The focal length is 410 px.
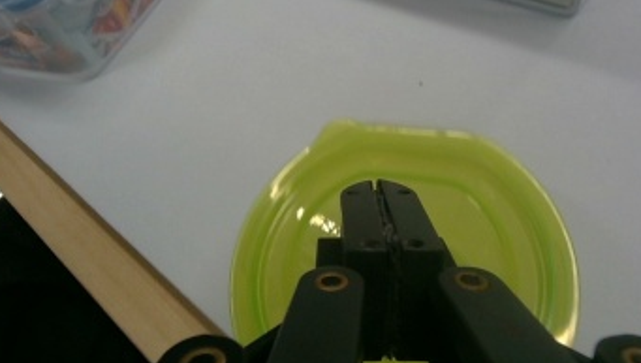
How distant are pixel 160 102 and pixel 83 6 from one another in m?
0.080

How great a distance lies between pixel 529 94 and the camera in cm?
22.7

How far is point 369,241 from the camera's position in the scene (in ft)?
0.277

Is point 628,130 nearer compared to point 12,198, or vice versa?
point 628,130

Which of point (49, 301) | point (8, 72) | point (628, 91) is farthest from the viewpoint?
point (8, 72)

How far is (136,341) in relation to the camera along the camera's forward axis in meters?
0.207

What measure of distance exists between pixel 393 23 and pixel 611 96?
14.2 centimetres

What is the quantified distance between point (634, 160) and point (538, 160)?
0.146ft

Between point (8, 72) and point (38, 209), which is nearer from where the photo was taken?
point (38, 209)

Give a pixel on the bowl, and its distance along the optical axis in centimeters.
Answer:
(506, 249), 18.0 centimeters

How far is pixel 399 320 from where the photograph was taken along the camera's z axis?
0.079 m

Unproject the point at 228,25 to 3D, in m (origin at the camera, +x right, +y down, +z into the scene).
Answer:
(-0.070, -0.119, 0.317)

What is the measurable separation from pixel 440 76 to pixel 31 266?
0.898 feet

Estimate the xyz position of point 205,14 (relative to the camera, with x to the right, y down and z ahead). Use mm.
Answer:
(-90, -132, 330)

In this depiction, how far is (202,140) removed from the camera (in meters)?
0.255

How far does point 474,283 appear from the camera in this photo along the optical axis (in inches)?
2.83

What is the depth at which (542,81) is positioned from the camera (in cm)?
23.0

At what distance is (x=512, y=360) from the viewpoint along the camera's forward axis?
52 millimetres
